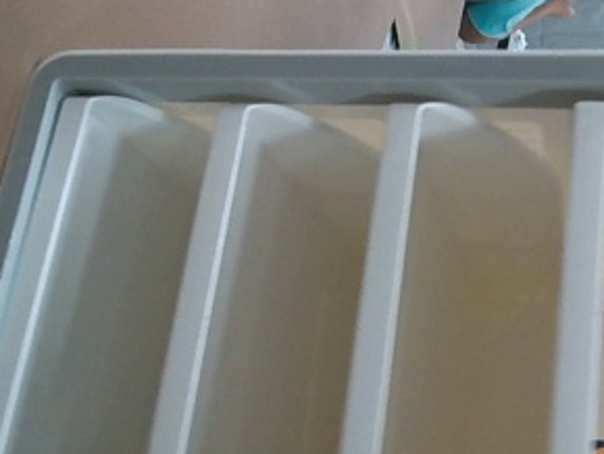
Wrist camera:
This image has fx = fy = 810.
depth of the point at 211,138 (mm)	339
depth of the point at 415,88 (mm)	292
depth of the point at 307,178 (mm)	323
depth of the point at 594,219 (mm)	249
